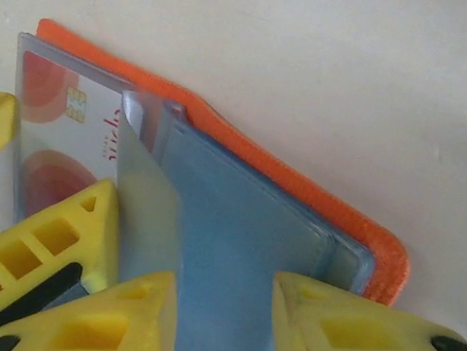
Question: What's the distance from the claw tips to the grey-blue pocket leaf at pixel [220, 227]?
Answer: 23 millimeters

